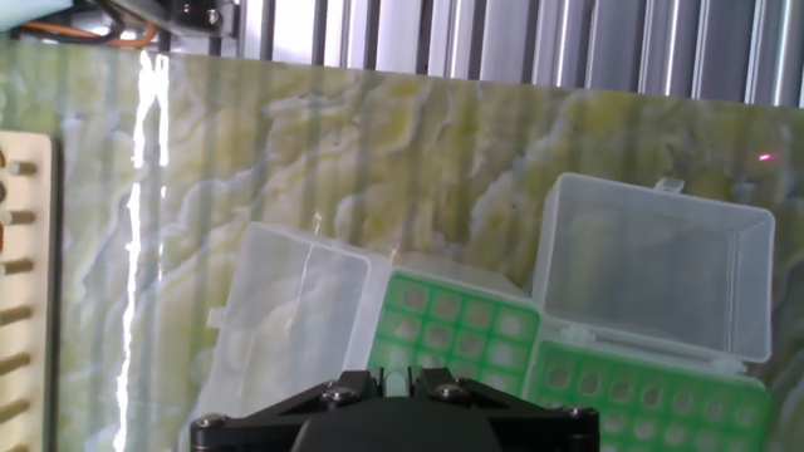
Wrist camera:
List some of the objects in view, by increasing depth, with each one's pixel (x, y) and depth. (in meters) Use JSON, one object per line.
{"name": "green pipette tip box", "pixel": [486, 338], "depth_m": 0.303}
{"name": "green pipette tip box", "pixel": [641, 404], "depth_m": 0.303}

